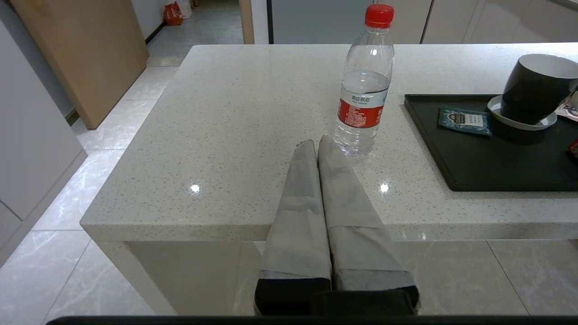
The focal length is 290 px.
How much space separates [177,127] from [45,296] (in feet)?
3.612

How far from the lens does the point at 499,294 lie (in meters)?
1.104

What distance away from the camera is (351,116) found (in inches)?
16.17

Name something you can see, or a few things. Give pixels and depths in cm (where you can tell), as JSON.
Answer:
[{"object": "clear water bottle", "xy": [366, 86]}, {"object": "black kettle tray", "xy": [497, 158], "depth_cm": 45.3}]

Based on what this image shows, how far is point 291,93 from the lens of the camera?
1.971 feet

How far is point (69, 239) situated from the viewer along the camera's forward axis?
129.0 cm

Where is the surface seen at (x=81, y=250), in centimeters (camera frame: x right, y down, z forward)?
(-89.0, 35.6, 125.0)

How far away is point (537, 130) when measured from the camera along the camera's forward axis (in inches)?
19.49

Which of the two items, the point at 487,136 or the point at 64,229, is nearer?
the point at 487,136

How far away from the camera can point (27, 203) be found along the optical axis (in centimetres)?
130.5

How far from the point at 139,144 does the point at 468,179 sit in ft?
1.695

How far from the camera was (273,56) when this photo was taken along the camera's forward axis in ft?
2.378

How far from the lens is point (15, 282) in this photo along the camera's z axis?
115.7cm

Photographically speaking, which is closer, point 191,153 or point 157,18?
point 191,153

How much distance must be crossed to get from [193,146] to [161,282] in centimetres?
23.9

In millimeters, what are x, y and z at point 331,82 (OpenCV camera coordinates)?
(91, -183, 633)

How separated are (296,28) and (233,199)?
151.6 cm

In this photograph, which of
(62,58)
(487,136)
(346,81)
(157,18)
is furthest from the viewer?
(157,18)
